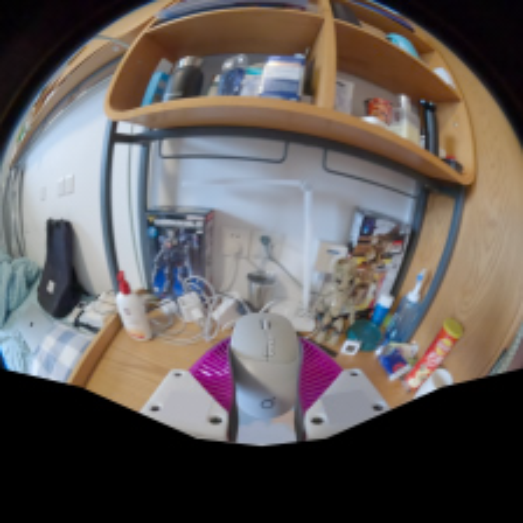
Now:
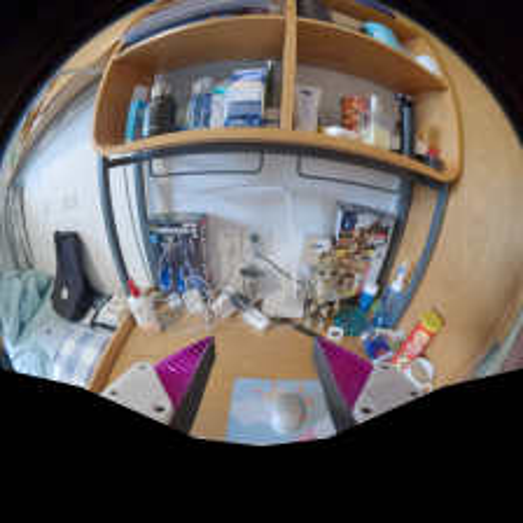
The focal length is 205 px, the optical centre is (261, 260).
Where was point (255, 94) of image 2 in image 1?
[294, 74]
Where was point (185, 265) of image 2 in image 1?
[185, 264]
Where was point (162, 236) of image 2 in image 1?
[162, 230]
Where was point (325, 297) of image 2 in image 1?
[340, 308]
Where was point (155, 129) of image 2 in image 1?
[178, 95]
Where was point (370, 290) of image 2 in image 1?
[384, 302]
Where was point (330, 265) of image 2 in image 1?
[348, 272]
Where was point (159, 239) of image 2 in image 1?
[159, 232]
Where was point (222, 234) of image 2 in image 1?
[230, 234]
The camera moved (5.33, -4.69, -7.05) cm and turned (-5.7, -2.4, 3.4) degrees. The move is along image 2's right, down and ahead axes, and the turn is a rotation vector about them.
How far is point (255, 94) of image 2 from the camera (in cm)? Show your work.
Same point in image 1: (294, 74)
Lens distortion: too large to triangulate
Depth by eye ~ 25.6 cm
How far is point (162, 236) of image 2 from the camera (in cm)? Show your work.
Same point in image 1: (162, 230)
Lens distortion: too large to triangulate
Depth by eye ~ 59.3 cm
